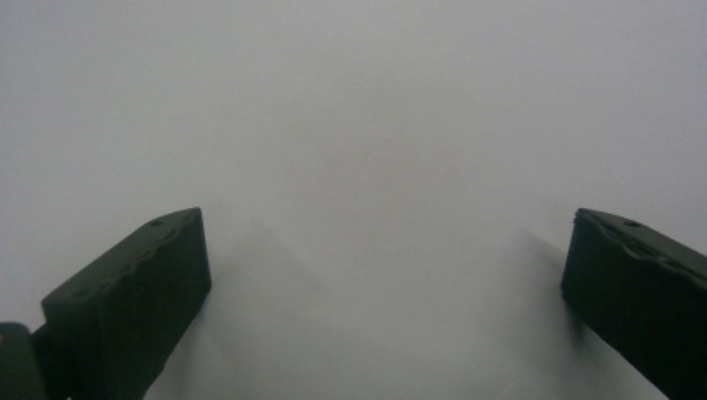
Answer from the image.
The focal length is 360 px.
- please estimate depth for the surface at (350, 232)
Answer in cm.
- I'd say 10.1 cm.
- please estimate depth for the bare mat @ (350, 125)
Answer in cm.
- I'd say 11.7 cm.
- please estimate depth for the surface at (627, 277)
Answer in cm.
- I'd say 6.6 cm.
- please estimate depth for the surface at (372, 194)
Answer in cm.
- I'd say 10.6 cm.
